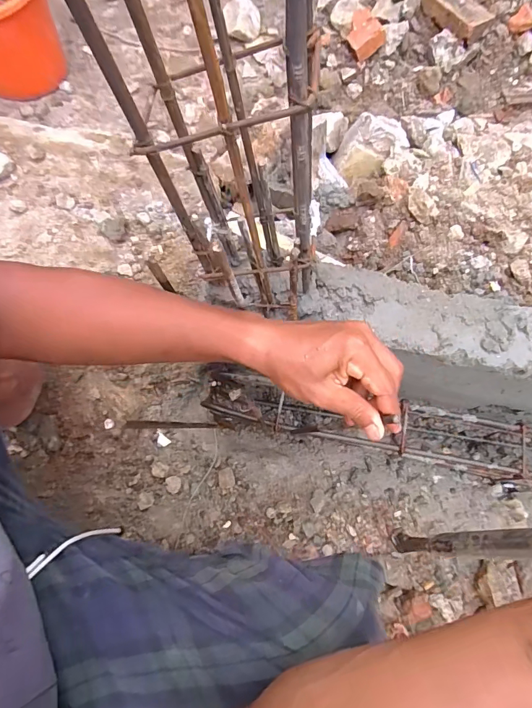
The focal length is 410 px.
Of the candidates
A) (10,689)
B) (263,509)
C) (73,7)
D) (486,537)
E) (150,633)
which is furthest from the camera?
(263,509)

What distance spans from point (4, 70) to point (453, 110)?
0.986 meters

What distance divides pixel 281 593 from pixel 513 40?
115.3 cm

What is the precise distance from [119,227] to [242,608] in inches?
26.99

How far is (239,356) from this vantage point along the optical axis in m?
0.353

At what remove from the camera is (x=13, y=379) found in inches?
23.81

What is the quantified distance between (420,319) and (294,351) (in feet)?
0.998

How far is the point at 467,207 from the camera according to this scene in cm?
77.1

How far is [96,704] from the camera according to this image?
33.7 centimetres

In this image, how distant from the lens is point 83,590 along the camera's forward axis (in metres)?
0.369

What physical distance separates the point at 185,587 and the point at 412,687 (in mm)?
199

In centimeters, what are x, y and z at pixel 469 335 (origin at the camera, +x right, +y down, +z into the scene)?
(29.3, -2.8, 54.8)

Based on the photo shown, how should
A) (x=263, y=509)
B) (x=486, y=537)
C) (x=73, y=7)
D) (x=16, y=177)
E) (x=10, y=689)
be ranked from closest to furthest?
(x=73, y=7), (x=10, y=689), (x=486, y=537), (x=263, y=509), (x=16, y=177)

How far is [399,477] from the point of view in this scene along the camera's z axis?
0.768 meters

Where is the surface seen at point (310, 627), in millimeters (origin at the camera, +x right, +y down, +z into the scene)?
(36, 204, 304)

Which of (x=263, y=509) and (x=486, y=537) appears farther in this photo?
(x=263, y=509)

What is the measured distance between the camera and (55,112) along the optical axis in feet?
3.062

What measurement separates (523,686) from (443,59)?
1.112 meters

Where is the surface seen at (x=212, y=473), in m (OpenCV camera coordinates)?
(-0.089, 0.212, 0.742)

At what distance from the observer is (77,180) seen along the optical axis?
82.5 centimetres

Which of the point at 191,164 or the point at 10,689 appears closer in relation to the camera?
the point at 10,689

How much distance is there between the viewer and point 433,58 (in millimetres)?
887

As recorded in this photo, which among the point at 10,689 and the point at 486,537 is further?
the point at 486,537
